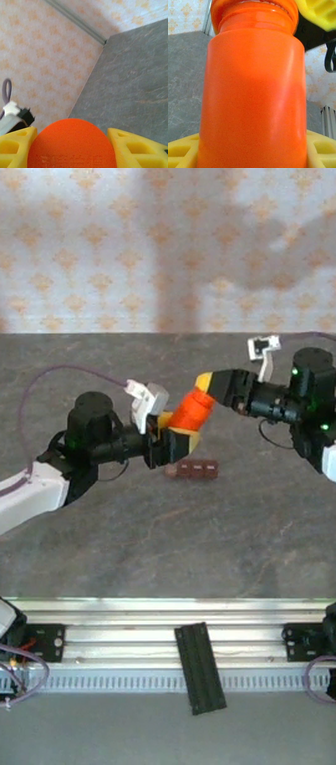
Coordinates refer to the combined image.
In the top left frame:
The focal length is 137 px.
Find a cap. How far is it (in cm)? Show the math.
Location: (71, 143)
Edge pixels: (33, 143), (110, 143)
Apparent size = 110 - 33 = 77 px
Actual size ≈ 4.3 cm
Distance = focal length · actual size / apparent size = 137 · 4.3 / 77 = 7.7 cm
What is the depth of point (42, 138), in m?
0.076
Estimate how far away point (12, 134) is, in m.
0.078
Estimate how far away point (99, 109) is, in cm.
55.1
